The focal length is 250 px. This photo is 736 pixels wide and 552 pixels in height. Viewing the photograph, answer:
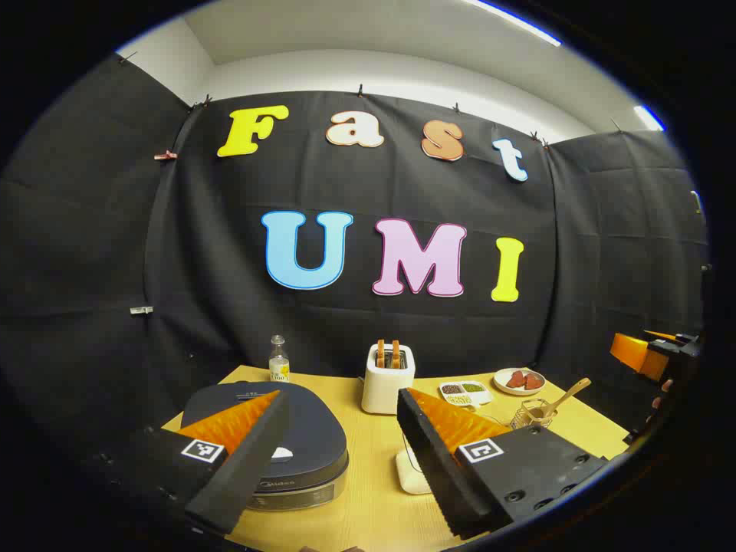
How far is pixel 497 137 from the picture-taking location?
0.911m

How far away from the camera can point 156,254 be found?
70.6 centimetres

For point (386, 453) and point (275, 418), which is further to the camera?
point (386, 453)

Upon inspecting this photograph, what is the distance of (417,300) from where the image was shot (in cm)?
87.8

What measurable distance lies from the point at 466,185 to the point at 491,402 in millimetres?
904

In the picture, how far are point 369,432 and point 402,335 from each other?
450 millimetres

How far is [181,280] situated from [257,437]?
37.98 inches

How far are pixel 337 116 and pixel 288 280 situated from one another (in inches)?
32.04

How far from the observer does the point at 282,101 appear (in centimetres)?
82.4

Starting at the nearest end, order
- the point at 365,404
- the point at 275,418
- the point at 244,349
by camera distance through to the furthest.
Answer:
the point at 275,418
the point at 365,404
the point at 244,349

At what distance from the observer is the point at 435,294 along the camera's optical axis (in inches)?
34.74

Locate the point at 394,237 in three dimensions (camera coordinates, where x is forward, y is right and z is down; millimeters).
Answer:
(872, 97, -158)

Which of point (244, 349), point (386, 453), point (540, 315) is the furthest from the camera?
point (540, 315)

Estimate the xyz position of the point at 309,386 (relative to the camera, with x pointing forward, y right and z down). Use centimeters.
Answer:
(68.3, -17.8, 39.7)

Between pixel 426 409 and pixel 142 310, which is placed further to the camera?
pixel 142 310

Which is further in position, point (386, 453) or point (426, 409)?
point (386, 453)

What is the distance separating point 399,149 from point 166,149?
1.053m

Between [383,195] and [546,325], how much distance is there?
99.2 cm

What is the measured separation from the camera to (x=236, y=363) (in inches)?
31.69

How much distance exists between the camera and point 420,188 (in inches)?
34.38

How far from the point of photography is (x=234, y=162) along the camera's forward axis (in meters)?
0.805

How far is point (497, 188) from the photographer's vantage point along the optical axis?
0.907m

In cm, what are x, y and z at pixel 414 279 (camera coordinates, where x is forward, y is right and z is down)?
(87.7, 16.9, 1.4)
